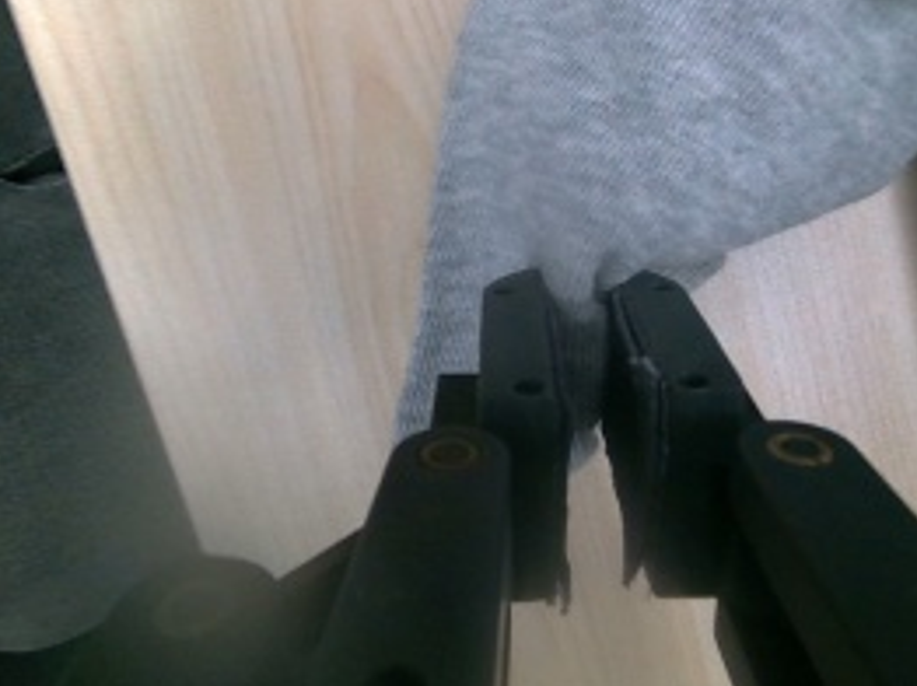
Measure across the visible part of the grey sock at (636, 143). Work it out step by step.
True span ~ 7.4 cm
Edge pixels: (445, 114), (884, 181)
Span in the image = sqrt((884 - 445)**2 + (181 - 114)**2) = 444 px
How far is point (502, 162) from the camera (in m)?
0.120
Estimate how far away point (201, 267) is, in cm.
17.0
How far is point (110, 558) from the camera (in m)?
0.276
